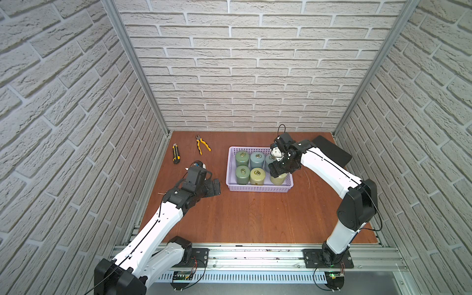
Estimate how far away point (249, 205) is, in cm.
90.8
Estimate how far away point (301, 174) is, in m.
1.025
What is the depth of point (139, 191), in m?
0.962
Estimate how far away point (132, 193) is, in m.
0.902
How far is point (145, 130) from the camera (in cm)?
101.1
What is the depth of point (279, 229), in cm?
83.5
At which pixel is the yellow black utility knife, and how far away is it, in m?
(176, 158), 1.068 m
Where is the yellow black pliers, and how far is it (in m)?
(199, 139), 1.164 m
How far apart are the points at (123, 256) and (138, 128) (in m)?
0.688
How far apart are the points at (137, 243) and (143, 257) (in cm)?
3.8
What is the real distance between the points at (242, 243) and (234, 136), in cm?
65.7
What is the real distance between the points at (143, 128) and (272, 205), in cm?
81.7
